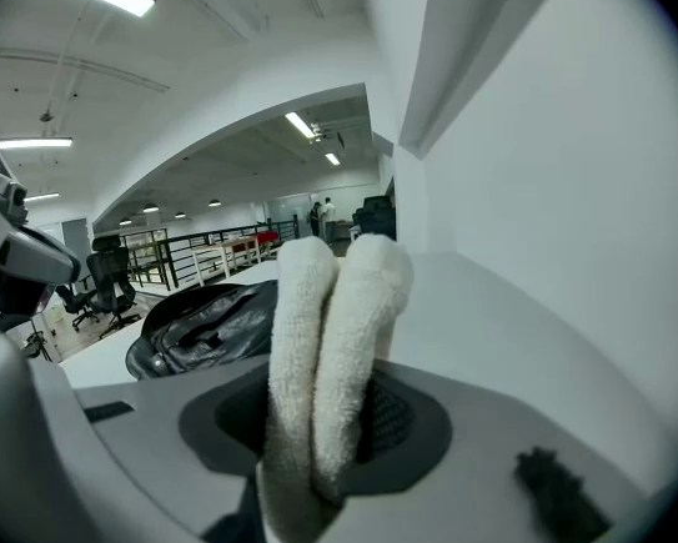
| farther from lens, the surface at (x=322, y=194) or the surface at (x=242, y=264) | The surface at (x=322, y=194). |
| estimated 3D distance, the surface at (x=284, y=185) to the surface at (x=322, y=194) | 4.0 ft. |
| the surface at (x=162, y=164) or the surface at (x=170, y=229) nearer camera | The surface at (x=162, y=164). |
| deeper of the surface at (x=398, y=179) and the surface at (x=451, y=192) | The surface at (x=398, y=179). |
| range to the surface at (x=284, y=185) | 17.2 ft. |
